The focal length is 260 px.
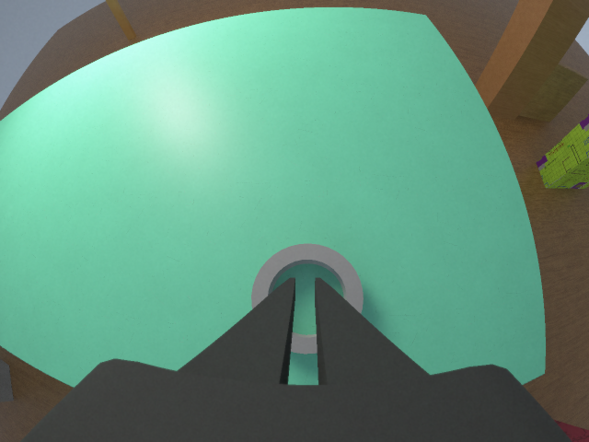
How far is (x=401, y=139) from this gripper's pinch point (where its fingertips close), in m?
0.259

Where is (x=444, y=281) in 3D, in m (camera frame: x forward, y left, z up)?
(0.259, -0.170, -0.068)

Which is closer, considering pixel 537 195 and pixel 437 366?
pixel 437 366

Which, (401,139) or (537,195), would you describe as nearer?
(401,139)

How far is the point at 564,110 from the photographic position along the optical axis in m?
1.120

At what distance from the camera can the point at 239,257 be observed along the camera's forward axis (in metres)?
0.285

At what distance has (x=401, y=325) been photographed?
0.814 ft

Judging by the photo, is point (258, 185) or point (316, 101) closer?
point (258, 185)

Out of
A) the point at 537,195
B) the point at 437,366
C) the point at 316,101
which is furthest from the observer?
the point at 537,195

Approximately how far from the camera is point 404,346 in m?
0.240

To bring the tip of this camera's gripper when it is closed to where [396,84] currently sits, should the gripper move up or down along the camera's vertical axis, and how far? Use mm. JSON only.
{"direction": "up", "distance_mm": 259}

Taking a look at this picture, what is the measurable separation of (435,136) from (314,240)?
8.99 inches

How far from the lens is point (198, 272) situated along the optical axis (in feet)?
0.928

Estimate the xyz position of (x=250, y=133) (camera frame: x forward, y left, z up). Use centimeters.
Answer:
(33.9, 5.9, 11.8)

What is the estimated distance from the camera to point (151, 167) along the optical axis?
1.105 ft

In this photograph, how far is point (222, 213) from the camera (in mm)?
304

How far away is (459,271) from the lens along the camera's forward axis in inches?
10.25

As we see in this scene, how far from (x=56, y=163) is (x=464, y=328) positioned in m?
0.729

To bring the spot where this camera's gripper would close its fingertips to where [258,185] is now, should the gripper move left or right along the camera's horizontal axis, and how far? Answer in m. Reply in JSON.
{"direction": "left", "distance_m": 0.050}

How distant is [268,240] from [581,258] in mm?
1672

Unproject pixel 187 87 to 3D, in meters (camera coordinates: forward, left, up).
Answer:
(0.388, 0.185, 0.231)

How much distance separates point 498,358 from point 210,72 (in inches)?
23.90

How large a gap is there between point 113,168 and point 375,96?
0.422m

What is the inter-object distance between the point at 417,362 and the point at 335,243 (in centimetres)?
16.2

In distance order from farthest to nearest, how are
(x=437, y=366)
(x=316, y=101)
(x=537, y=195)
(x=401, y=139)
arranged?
1. (x=537, y=195)
2. (x=316, y=101)
3. (x=401, y=139)
4. (x=437, y=366)

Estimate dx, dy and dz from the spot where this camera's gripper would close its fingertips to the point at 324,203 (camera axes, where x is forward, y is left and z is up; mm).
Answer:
(136, -27, 63)

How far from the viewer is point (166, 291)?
27.7 cm
